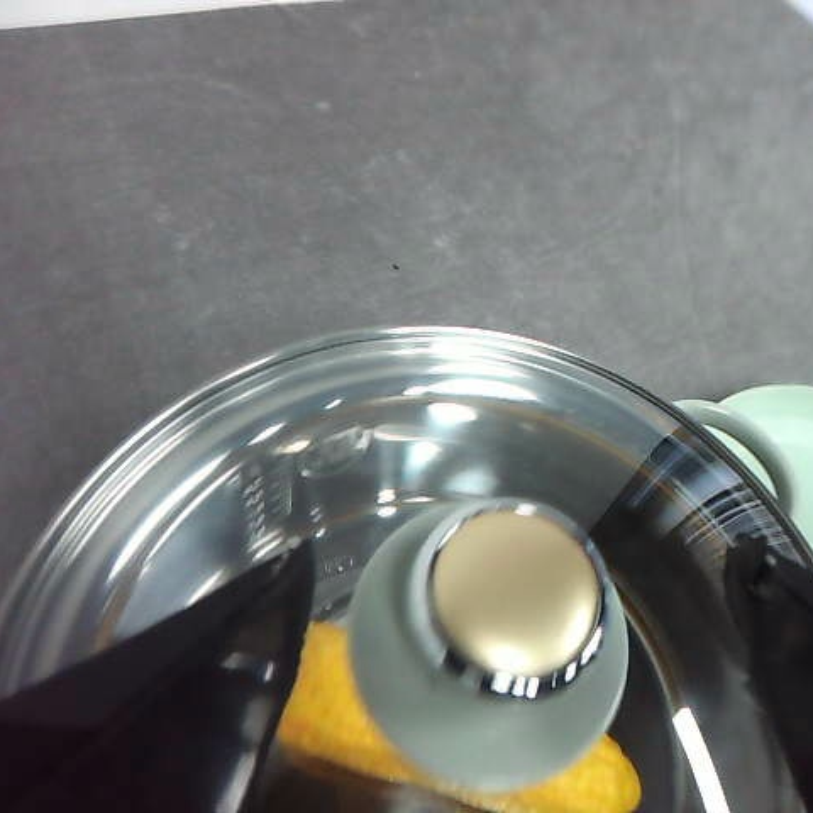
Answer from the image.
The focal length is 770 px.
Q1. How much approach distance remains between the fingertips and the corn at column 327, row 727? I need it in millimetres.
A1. 72 mm

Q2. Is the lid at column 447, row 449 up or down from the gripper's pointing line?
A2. Down

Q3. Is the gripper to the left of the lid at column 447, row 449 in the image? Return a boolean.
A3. False

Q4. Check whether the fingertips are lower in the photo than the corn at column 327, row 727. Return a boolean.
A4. False

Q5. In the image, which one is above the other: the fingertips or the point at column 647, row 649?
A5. The fingertips

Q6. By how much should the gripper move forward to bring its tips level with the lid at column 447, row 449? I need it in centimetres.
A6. 15.8 cm

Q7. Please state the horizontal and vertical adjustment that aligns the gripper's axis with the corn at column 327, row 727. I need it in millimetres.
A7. Left 59 mm, down 103 mm

